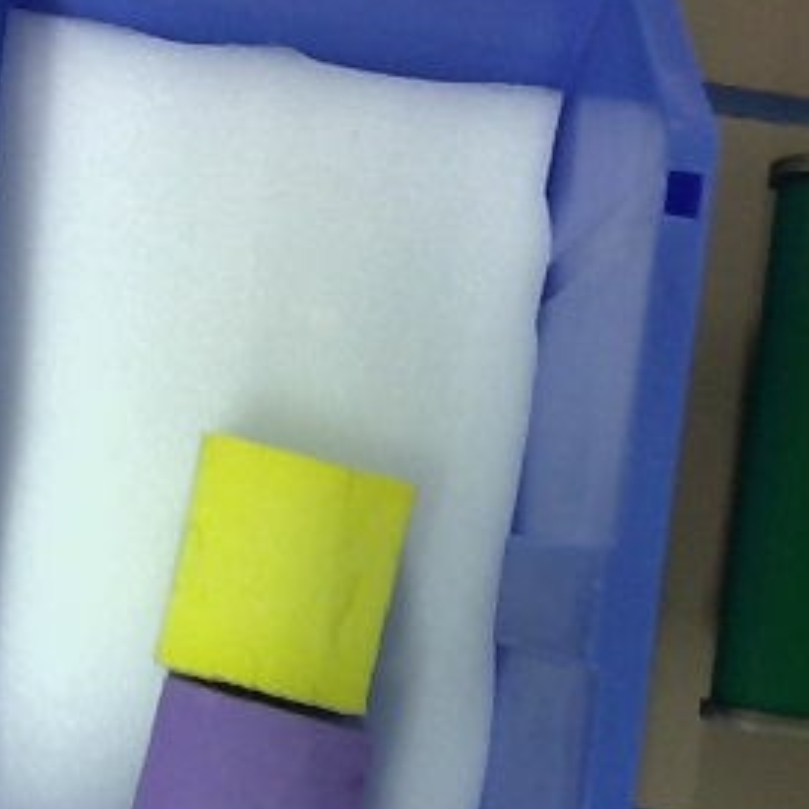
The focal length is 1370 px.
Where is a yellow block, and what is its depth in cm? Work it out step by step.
Pixel: (290, 541)
Edge pixels: (259, 688), (311, 457)
Apparent size = √((311 − 259)² + (688 − 457)²) = 237 px
Actual size ≈ 6.3 cm
Depth = focal length × actual size / apparent size = 1370 × 6.3 / 237 = 36.4 cm
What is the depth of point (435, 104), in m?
0.42
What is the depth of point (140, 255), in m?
0.42
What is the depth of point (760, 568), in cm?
38.5
